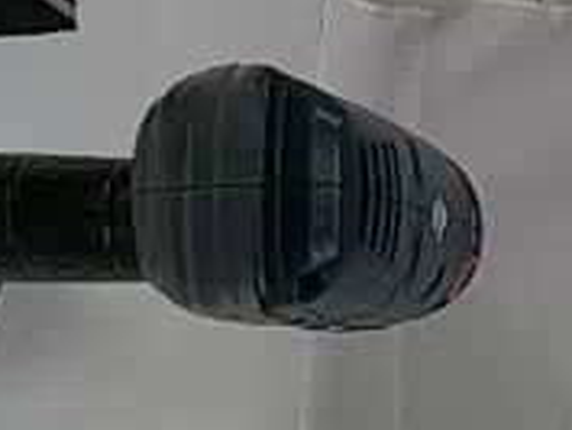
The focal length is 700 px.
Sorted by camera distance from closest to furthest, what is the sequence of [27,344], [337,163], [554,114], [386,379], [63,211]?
[337,163] < [63,211] < [27,344] < [386,379] < [554,114]

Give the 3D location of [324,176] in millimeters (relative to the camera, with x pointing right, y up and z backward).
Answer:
(6, 6, -111)

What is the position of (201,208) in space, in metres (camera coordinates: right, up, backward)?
(-0.012, 0.001, -0.111)

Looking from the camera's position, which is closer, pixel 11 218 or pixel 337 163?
pixel 337 163

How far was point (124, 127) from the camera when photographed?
39.7 cm

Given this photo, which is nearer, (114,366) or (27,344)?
(27,344)

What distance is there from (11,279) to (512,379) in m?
0.739

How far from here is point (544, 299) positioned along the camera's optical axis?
2.708 feet

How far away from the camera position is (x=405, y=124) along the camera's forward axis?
94.5cm

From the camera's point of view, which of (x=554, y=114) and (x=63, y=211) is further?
(x=554, y=114)

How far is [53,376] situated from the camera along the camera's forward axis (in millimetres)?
319

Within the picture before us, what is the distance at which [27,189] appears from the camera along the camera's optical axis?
0.160 m

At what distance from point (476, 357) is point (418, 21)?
483 millimetres

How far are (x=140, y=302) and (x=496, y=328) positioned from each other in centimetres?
54.4

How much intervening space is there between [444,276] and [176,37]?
36.0 cm

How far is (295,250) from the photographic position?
0.356 ft

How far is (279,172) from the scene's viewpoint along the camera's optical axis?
0.109 meters

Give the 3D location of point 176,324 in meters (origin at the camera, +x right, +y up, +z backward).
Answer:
(-0.068, -0.070, -0.454)

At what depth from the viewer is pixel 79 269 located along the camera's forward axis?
16.0cm

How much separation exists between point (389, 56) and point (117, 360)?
2.343 feet

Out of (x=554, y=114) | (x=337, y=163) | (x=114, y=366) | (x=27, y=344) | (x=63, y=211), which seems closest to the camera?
(x=337, y=163)

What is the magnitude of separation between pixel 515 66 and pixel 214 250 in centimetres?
91.8

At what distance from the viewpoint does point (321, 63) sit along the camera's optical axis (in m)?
0.951
